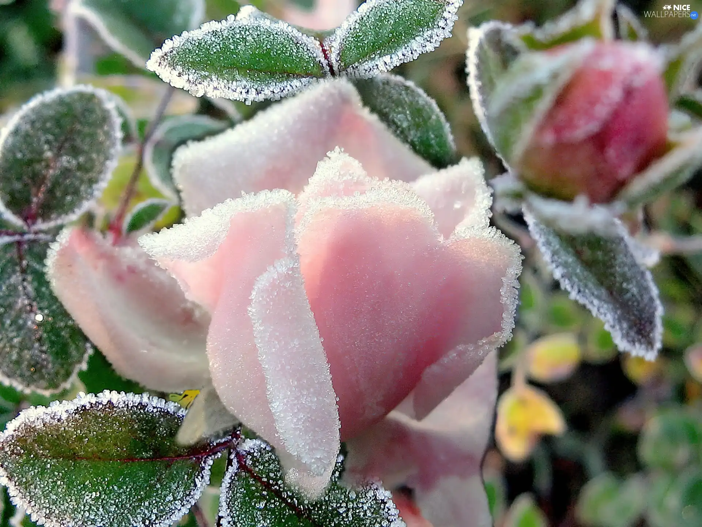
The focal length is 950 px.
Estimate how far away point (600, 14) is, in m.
0.154
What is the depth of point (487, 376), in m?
0.191
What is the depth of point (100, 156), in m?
0.195
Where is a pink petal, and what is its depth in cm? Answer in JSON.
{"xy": [395, 294], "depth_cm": 15.5}
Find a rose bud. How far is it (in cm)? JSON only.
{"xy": [599, 124], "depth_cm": 14.5}
